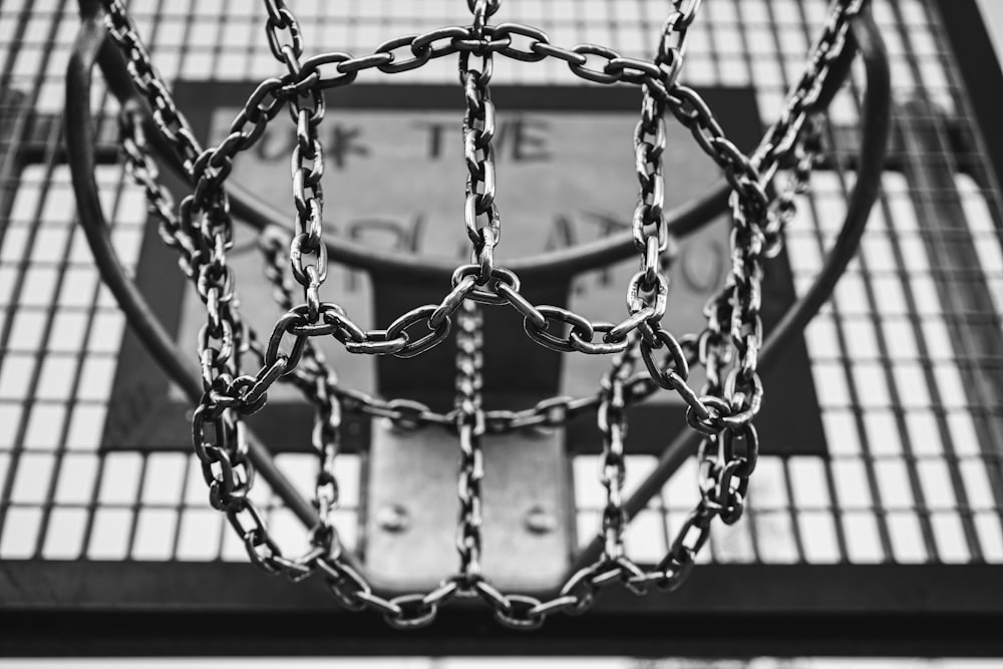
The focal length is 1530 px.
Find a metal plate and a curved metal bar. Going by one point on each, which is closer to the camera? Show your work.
Metal plate: at (434, 510), depth ≈ 100.5 cm
Curved metal bar: at (113, 266), depth ≈ 90.3 cm
Depths: 90.3 < 100.5
Closer to the camera: curved metal bar
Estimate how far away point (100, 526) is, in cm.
105.4
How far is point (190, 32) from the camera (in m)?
1.30
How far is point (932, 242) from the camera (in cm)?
119.7
